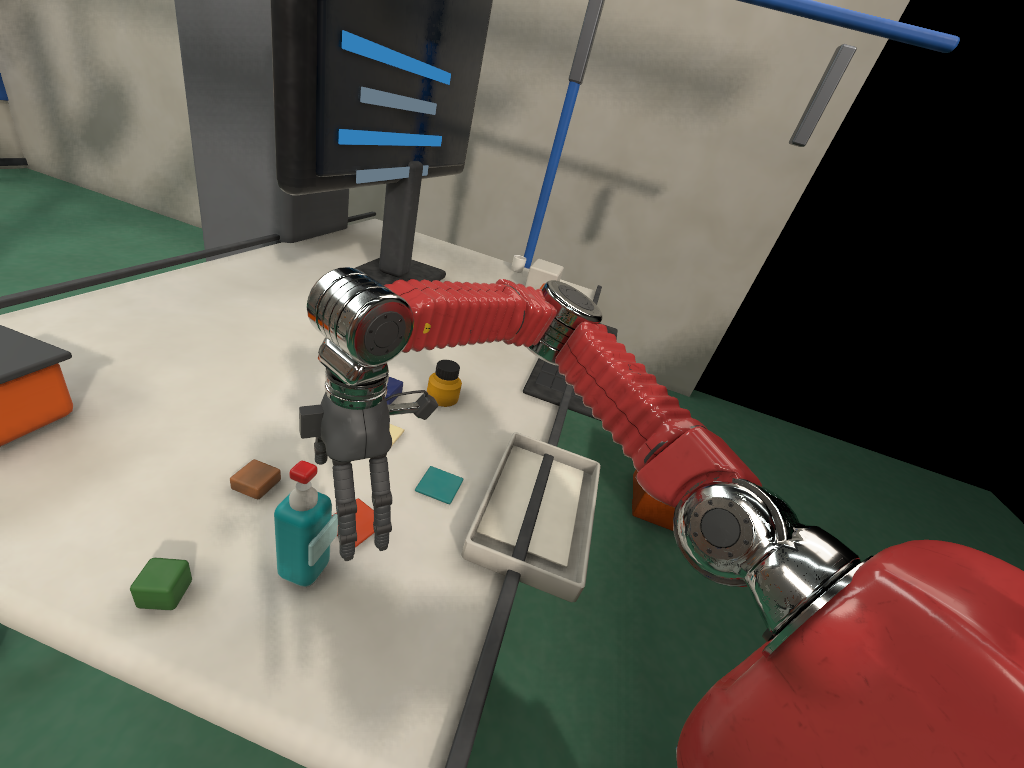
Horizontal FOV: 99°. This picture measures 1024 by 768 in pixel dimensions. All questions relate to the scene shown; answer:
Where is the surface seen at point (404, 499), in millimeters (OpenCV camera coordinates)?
(-213, 229, 865)

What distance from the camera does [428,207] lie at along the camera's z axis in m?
3.300

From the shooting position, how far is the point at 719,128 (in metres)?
2.633

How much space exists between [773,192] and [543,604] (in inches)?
107.70

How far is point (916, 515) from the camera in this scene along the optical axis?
2.833 m

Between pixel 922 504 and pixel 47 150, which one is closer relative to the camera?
pixel 922 504

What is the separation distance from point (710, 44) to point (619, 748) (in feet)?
10.943

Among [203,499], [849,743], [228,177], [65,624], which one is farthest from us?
[228,177]

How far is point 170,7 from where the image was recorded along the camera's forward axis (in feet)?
10.198

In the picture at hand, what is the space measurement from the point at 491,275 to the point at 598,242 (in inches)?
50.93

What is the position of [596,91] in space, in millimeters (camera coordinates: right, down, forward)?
(523, -1812, 2703)

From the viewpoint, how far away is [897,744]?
30.3 centimetres

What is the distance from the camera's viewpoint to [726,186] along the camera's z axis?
2760 millimetres

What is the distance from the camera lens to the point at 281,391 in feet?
3.426

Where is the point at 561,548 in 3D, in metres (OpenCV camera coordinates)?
(0.094, 0.314, 0.833)

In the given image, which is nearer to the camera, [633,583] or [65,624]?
[65,624]

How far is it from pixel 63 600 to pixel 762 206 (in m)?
3.391

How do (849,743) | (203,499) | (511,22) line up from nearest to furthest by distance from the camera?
(849,743) → (203,499) → (511,22)

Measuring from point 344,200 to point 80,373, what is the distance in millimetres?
1454

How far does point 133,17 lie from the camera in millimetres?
3205

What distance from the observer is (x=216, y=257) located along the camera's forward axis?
6.443 ft

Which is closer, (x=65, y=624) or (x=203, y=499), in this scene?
(x=65, y=624)

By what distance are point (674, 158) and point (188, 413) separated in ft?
9.585
